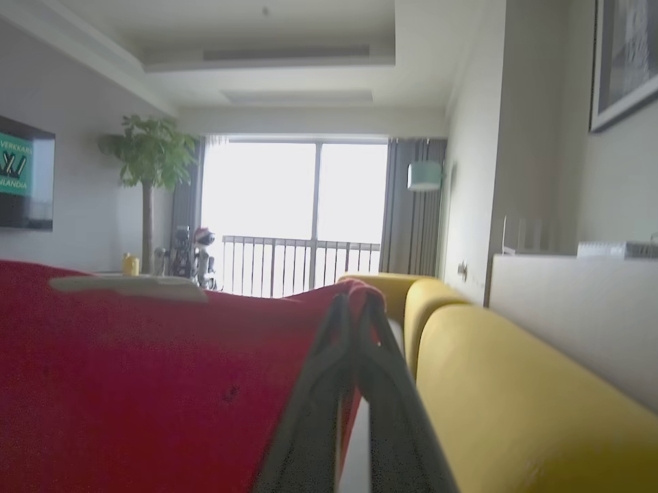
**Question:** Work out how far the pale ledge seen at column 630, row 329 is from the camera's viewpoint. Measure in m.
**Answer:** 0.6

**Question:** What's the camera depth reading for pixel column 506, row 248 in m?
**Answer:** 1.4

**Question:** Tell me whether pixel column 67, row 72 is closer to the camera than pixel column 598, row 178. Reply YES or NO.
**Answer:** NO.

**Question:** Is pixel column 14, row 163 nearer than 5 m to the camera or not? Reply YES or NO.
**Answer:** YES.

**Question:** What's the spatial distance between pixel column 506, row 248 and the pale ledge seen at column 630, row 329 in m?
**Answer:** 0.9

**Question:** How far is pixel column 578, row 351 away from pixel column 352, row 124 in m?
**Answer:** 2.8

